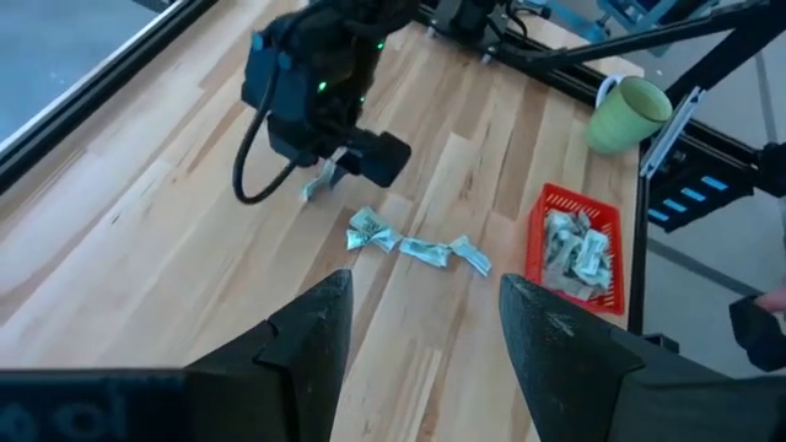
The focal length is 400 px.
For the green cup located at <634, 109> versus the red basket located at <558, 198> in the camera frame, the vertical direction is up.
To reach the horizontal middle of the picture, the red basket located at <558, 198> must slide left.
